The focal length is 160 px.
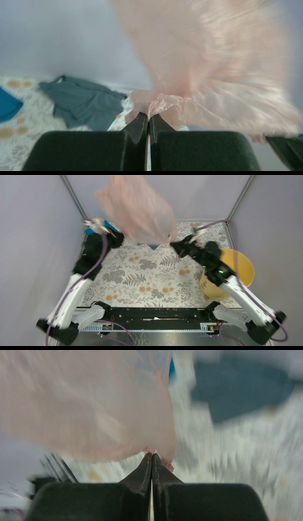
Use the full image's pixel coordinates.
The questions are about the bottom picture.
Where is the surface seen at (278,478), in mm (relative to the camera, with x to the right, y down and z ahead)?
(287, 94, 349)

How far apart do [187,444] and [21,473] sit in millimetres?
728

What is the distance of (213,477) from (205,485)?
1.343 ft

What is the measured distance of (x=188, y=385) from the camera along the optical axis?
59.7cm

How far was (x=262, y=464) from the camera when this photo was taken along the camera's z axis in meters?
0.374

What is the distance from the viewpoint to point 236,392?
46.6 centimetres

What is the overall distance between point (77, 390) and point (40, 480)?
407 millimetres

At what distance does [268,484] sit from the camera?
351mm

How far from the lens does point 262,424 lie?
0.420 m

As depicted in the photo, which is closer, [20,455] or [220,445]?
[220,445]

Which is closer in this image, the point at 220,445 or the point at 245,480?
the point at 245,480

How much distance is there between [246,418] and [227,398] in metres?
0.085

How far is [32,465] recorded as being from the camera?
694 mm

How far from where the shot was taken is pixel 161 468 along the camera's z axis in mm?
101

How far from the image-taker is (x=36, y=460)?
70.2cm

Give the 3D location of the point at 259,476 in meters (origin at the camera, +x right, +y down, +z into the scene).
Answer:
(0.254, 0.095, 0.365)

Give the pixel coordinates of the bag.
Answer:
[89, 404]

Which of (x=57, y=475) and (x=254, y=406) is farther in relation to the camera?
(x=57, y=475)
